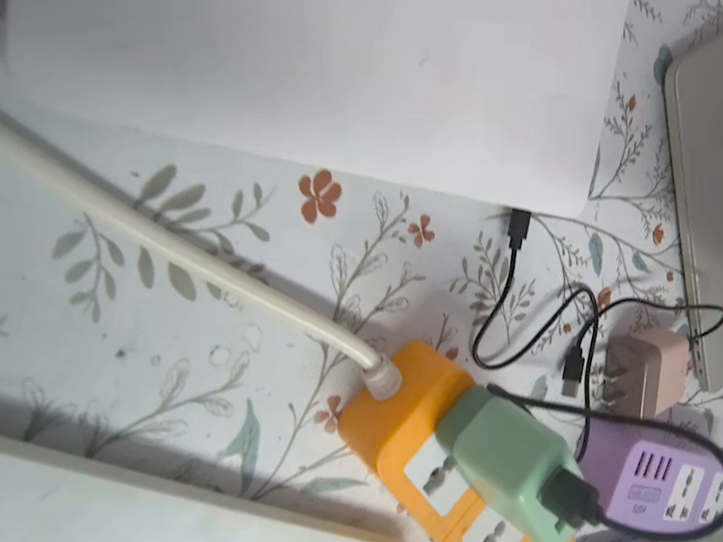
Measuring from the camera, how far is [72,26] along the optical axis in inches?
5.53

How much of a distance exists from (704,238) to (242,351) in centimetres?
25.3

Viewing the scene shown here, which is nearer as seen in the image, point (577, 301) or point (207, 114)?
point (207, 114)

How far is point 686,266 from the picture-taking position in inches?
10.99

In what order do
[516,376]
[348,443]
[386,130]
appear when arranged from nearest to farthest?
[386,130] < [348,443] < [516,376]

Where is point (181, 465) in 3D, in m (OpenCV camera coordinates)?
(-0.055, 0.059, 0.190)

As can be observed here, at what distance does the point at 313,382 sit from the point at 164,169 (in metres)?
0.08

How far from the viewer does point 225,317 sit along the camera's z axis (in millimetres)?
184

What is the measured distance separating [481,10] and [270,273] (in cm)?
11.0

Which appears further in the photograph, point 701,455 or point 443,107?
point 701,455

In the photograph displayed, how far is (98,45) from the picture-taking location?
144 millimetres

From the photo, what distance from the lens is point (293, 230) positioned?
186mm

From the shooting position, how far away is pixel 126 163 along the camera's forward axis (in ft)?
0.54

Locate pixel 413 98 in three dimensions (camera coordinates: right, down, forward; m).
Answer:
(0.018, -0.053, 0.181)

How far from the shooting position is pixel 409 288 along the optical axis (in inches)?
8.22

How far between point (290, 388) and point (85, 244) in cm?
7.6

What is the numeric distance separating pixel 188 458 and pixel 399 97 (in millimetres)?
129

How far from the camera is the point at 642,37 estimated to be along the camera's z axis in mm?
231

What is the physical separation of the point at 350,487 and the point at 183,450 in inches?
2.69

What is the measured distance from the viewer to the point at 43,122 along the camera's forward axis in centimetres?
15.3

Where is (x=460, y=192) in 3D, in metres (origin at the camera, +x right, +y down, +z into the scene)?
(0.037, -0.027, 0.200)

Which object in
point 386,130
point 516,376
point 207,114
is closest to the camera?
point 207,114

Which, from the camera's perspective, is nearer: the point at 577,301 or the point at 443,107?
the point at 443,107
